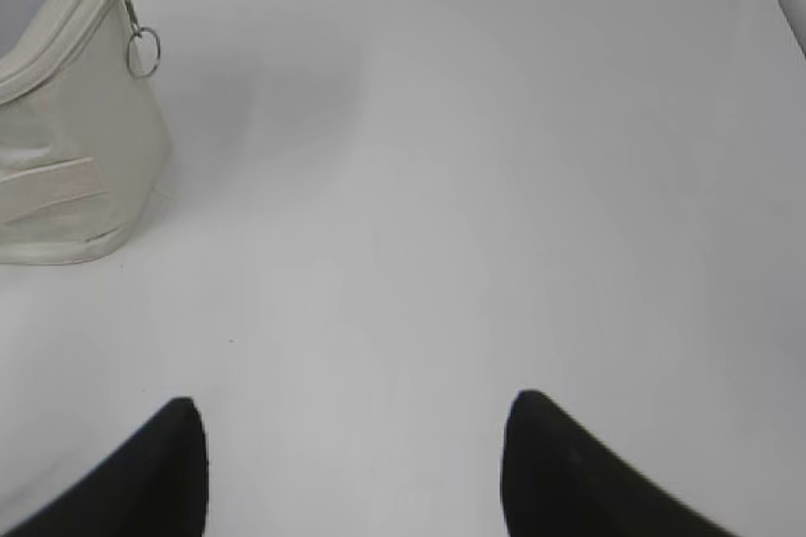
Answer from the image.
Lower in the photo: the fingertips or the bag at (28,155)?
The fingertips

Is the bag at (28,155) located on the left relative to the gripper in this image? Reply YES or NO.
YES

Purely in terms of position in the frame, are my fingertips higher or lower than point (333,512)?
Higher

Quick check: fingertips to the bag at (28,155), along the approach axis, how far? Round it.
About 25cm

